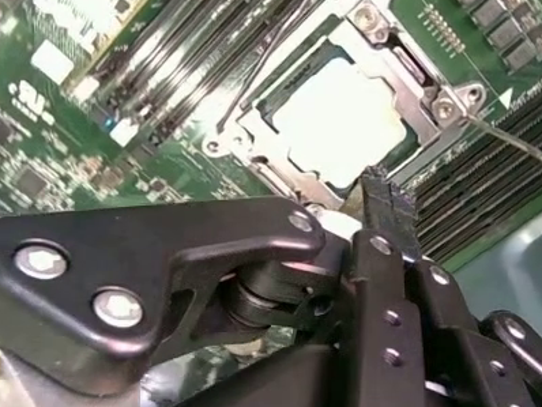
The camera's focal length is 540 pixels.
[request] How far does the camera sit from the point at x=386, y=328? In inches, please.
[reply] 3.4 inches.
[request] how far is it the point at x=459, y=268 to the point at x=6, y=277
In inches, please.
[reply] 8.5 inches.
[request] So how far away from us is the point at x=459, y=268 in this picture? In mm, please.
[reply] 247 millimetres.
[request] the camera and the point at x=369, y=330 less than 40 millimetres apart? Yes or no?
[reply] No.
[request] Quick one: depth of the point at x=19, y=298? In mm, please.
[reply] 68 millimetres.
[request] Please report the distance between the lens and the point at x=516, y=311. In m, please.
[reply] 0.201 metres.
